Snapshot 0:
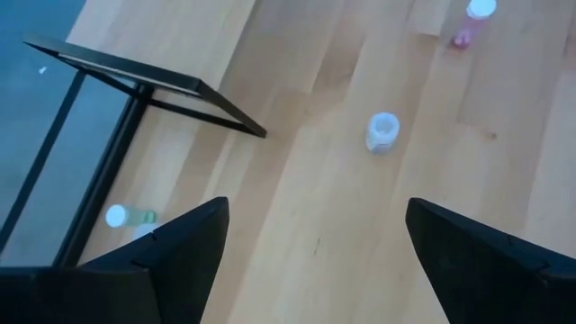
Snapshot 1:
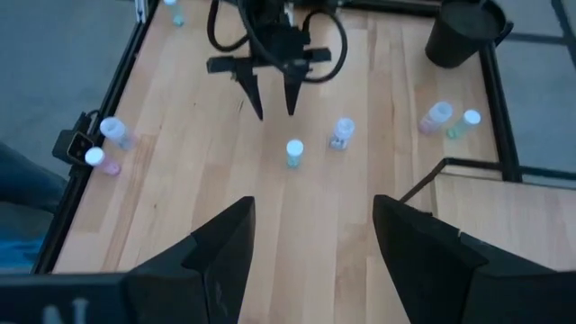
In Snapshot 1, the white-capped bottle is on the left.
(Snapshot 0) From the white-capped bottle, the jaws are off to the left as seen in the photo.
